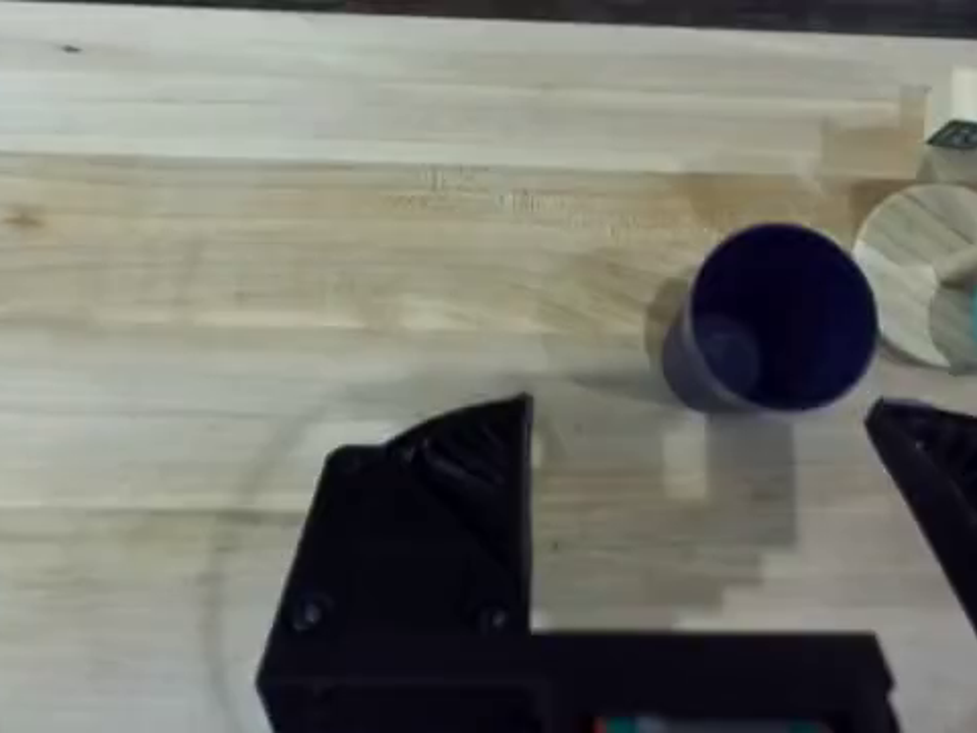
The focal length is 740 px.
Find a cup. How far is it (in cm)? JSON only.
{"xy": [770, 345], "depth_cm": 37.4}
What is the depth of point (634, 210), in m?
0.404
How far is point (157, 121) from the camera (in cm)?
39.8
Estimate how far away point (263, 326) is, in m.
0.382
